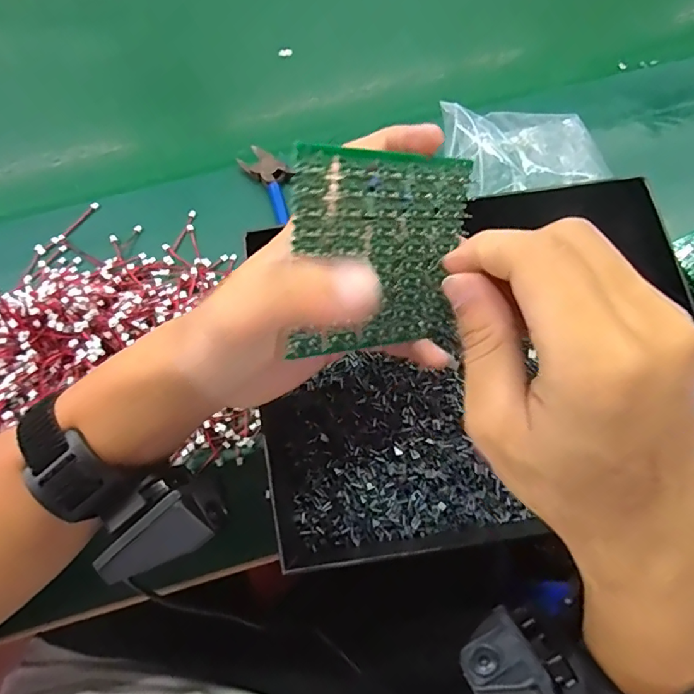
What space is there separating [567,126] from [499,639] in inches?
14.96

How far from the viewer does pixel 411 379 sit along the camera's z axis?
0.300 m

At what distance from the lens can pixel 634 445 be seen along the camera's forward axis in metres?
0.140

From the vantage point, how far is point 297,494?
0.970ft

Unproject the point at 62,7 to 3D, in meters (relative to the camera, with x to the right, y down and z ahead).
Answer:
(-0.306, -0.365, 0.538)

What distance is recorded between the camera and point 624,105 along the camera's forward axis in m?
0.433

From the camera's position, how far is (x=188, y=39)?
1.973 ft

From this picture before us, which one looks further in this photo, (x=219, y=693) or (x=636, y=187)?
(x=219, y=693)

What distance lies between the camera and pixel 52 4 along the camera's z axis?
53.2 centimetres

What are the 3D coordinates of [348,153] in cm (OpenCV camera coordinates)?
(0.1, -7.2, 18.7)

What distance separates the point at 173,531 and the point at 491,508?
170mm

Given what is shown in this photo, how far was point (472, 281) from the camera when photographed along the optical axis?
174mm

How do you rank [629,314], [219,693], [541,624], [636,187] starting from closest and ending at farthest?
[629,314] < [541,624] < [636,187] < [219,693]

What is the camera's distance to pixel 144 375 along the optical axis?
207 millimetres

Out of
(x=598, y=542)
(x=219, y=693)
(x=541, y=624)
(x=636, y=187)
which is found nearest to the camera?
(x=598, y=542)

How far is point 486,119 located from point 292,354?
280 millimetres

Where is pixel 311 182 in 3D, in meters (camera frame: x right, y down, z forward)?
(-0.013, -0.061, 0.184)

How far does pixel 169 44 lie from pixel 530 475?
65.6cm

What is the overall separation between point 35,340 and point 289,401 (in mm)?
172

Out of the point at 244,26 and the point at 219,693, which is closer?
the point at 219,693

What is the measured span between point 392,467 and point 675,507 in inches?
6.12

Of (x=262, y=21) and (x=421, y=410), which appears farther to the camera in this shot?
(x=262, y=21)

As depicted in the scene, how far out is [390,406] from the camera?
11.70 inches
